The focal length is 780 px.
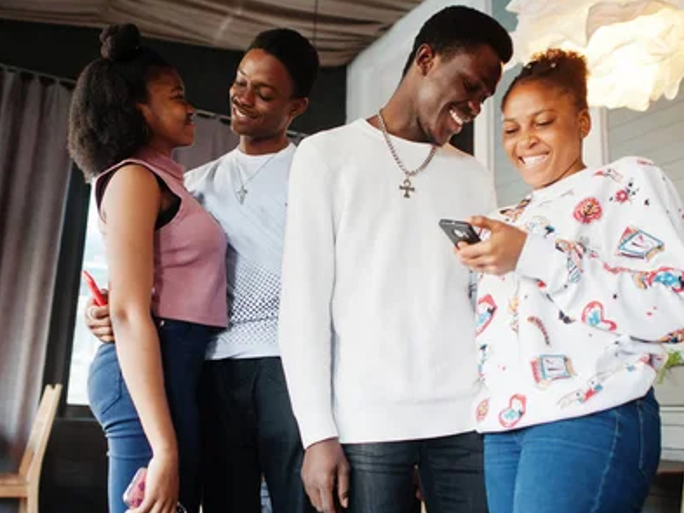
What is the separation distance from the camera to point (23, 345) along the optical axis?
14.6ft

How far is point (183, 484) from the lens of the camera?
103 cm

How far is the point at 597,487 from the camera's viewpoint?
86 cm

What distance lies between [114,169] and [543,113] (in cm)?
63

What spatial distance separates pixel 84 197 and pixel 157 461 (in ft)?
13.9

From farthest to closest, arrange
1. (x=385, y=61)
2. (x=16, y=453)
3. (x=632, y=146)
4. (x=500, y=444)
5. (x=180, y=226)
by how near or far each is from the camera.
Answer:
(x=385, y=61)
(x=16, y=453)
(x=632, y=146)
(x=180, y=226)
(x=500, y=444)

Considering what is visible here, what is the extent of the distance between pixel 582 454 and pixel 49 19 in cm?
465

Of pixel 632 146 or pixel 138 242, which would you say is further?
pixel 632 146

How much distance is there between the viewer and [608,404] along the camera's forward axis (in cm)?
89

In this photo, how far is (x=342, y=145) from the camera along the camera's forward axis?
3.71ft

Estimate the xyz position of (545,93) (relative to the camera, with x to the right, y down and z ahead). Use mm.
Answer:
(298, -240, 1152)

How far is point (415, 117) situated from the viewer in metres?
1.18

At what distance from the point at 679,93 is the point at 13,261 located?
358cm

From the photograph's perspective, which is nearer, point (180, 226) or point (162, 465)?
point (162, 465)

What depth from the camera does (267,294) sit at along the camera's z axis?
1.24 metres

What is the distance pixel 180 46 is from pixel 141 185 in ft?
14.7

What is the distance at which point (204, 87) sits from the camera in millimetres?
5353

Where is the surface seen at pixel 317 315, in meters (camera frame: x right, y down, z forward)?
(-0.03, 0.08, 1.03)

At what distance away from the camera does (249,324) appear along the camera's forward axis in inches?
47.2

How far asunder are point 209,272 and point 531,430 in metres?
0.52

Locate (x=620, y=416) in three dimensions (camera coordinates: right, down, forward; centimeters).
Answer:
(31, 18, 89)

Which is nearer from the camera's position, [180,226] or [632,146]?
[180,226]

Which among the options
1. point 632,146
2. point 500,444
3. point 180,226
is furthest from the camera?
point 632,146
